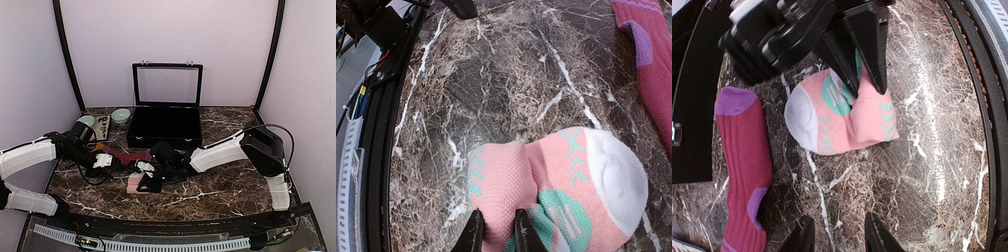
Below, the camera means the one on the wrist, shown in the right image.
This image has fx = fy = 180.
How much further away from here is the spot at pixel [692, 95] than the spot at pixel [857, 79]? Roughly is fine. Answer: about 26 millimetres
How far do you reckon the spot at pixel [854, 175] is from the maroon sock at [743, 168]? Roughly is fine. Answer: about 139 millimetres
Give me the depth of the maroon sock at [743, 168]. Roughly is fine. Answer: about 203 millimetres
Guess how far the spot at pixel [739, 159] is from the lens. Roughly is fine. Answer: about 208 millimetres
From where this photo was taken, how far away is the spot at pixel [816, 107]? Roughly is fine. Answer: about 182 millimetres
